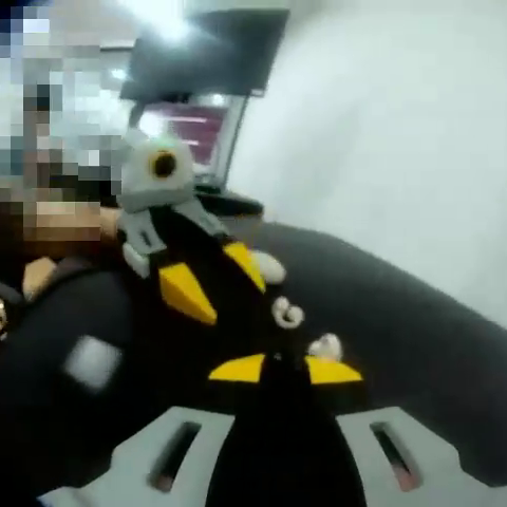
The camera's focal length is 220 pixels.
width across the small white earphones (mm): 31
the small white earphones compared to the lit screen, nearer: small white earphones
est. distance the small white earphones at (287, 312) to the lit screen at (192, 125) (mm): 701
